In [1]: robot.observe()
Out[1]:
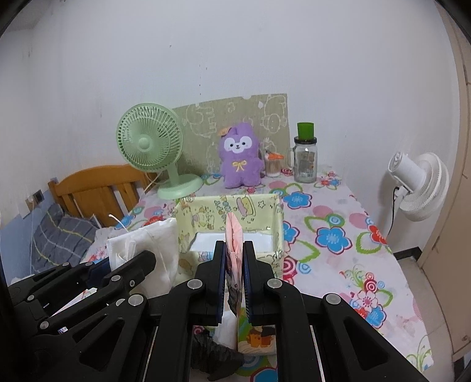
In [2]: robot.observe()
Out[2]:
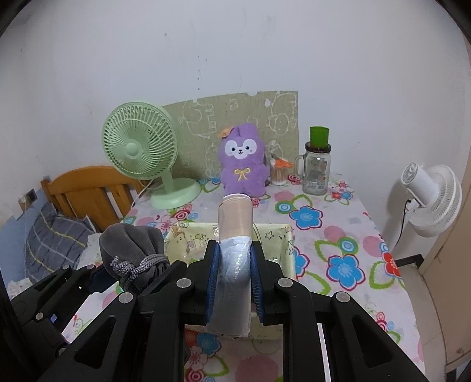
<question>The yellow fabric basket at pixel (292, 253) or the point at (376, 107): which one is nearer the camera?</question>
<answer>The yellow fabric basket at pixel (292, 253), by the look of it.</answer>
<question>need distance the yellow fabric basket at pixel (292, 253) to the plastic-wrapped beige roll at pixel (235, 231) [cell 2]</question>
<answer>It comes to 14.3 centimeters.</answer>
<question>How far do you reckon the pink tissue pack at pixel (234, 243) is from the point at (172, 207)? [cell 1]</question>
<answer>Best guess: 47.9 centimeters.</answer>
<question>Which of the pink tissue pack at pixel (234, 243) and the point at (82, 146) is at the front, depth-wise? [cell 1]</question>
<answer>the pink tissue pack at pixel (234, 243)</answer>
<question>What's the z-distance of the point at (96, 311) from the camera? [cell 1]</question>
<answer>It's 6.5 centimeters away.</answer>
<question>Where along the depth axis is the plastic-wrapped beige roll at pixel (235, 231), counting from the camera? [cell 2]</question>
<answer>Approximately 12.0 centimeters.</answer>
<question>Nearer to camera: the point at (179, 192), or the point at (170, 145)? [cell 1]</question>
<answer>The point at (170, 145), it seems.</answer>
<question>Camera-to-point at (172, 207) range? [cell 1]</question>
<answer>I'd estimate 55.3 centimeters.</answer>
